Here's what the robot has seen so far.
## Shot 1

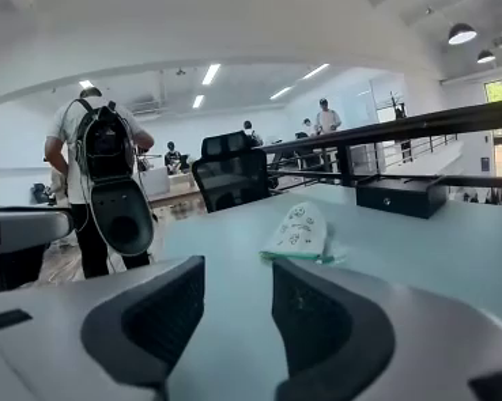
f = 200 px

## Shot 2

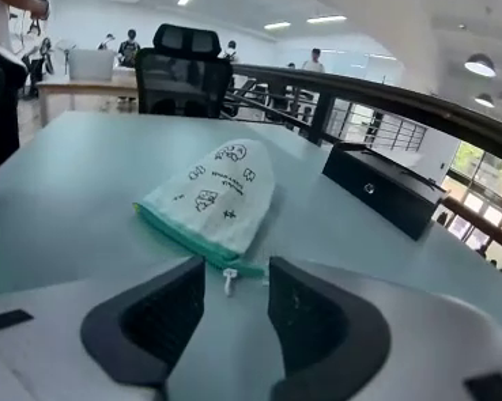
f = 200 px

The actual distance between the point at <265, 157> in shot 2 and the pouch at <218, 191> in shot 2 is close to 0.10 m.
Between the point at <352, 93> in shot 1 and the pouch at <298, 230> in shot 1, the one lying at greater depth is the point at <352, 93> in shot 1.
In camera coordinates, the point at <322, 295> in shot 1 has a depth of 0.08 m.
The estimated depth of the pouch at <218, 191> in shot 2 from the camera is 0.25 m.
